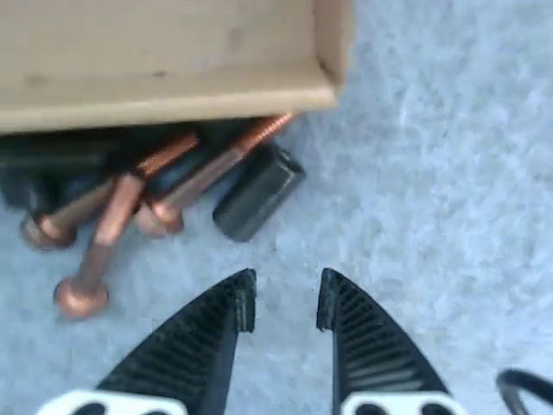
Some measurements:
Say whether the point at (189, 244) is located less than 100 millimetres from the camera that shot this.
no
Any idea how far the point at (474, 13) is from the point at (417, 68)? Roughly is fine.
roughly 23 millimetres
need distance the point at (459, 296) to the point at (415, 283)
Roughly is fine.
roughly 22 millimetres
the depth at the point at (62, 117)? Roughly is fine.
roughly 88 millimetres
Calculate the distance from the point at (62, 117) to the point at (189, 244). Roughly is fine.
roughly 82 millimetres
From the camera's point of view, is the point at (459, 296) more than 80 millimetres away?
yes
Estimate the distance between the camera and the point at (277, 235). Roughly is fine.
roughly 160 millimetres
